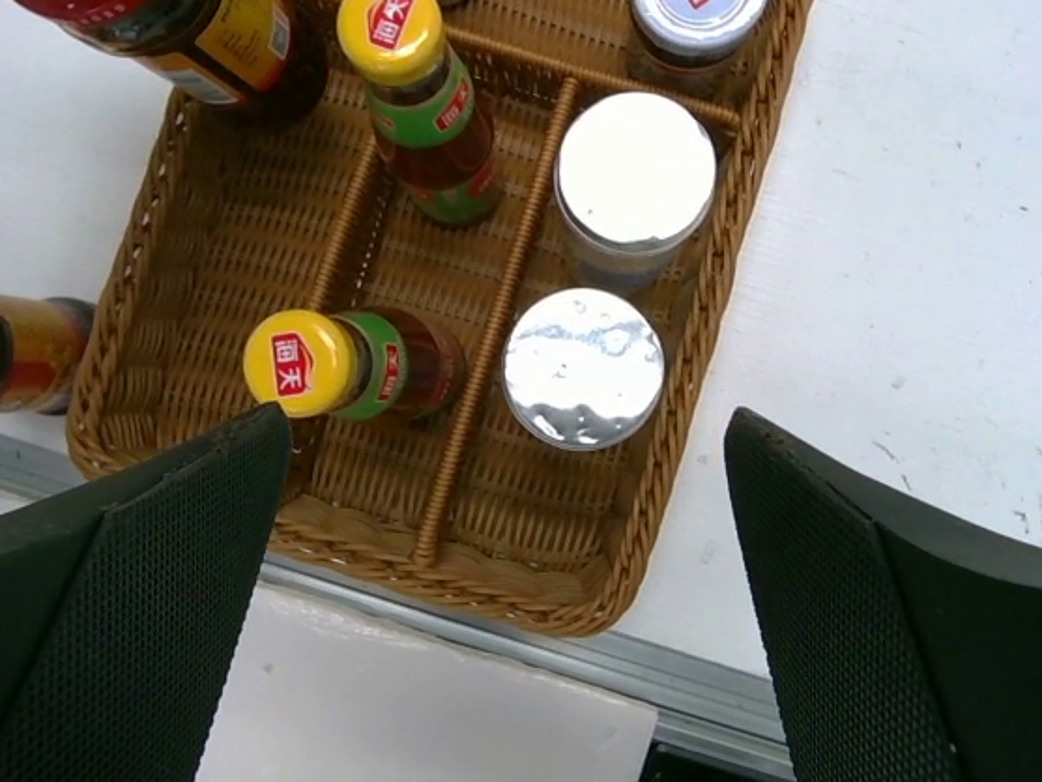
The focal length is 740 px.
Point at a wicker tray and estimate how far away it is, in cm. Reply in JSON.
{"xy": [474, 519], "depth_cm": 40.7}
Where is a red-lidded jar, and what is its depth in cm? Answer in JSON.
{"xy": [8, 352], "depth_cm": 32.2}
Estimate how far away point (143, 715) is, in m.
0.10
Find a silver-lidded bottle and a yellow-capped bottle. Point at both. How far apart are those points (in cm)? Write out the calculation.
Silver-lidded bottle: at (582, 365), depth ≈ 25.8 cm
Yellow-capped bottle: at (433, 128), depth ≈ 27.5 cm
Difference in the image plane ≈ 10.4 cm
Depth difference = 27.5 - 25.8 = 1.7 cm
Straight-line distance = √(difference in the image plane² + depth difference²) = √(10.4² + 1.7²) = 10.5 cm
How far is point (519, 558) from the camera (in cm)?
40.3
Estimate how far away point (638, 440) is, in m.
0.39
